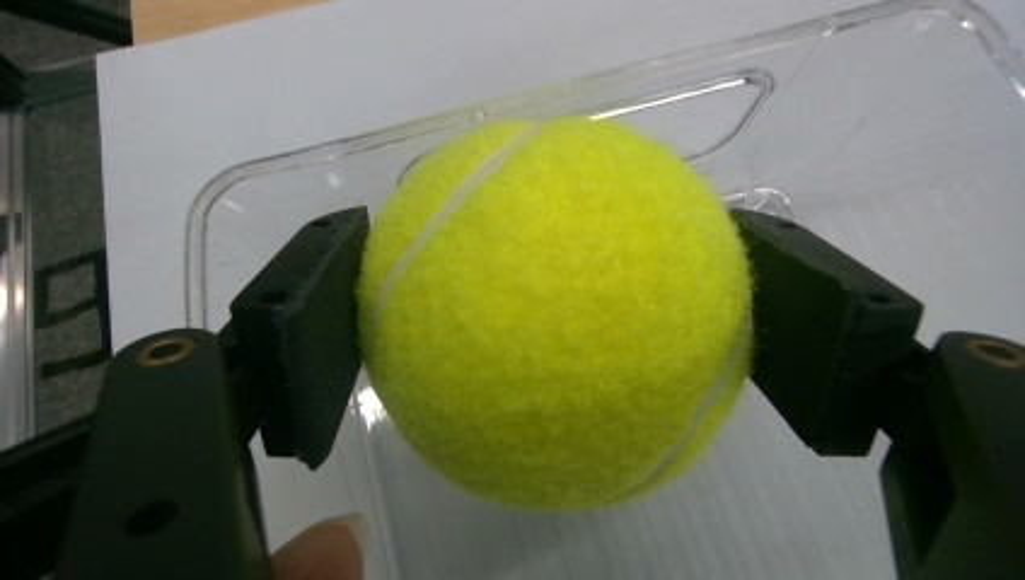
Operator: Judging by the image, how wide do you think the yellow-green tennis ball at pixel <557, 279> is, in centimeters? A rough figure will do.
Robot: About 7 centimeters across.
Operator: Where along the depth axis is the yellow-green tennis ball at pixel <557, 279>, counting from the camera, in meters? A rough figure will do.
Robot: The yellow-green tennis ball at pixel <557, 279> sits about 0.08 meters away.
